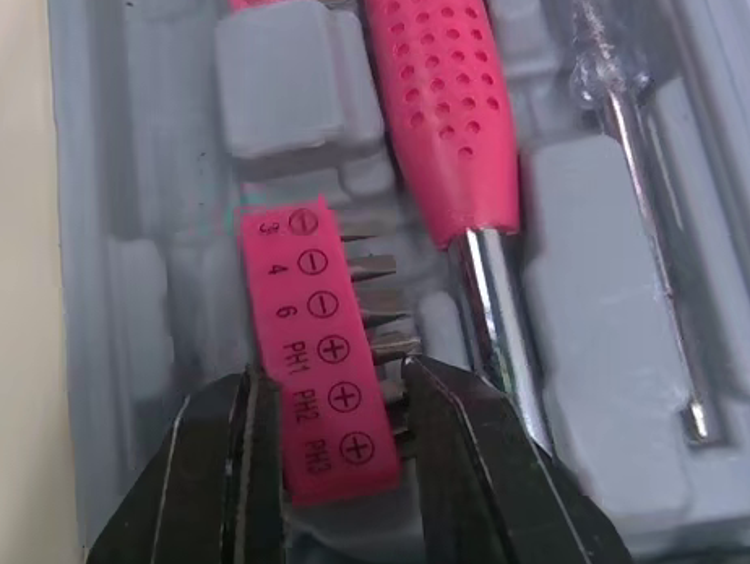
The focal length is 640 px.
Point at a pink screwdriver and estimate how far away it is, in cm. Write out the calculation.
Pixel: (442, 82)
Opposite edges: (411, 191), (516, 170)
Size in the image = √((516 - 411)² + (191 - 170)²) = 107 px
Real size ≈ 1.8 cm
Distance from the camera = focal length · real size / size in the image = 640 · 1.8 / 107 = 10.8 cm
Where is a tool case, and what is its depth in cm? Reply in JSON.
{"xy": [156, 184], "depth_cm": 12.3}
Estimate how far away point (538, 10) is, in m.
0.118
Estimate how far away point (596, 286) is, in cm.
10.2
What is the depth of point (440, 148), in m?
0.108
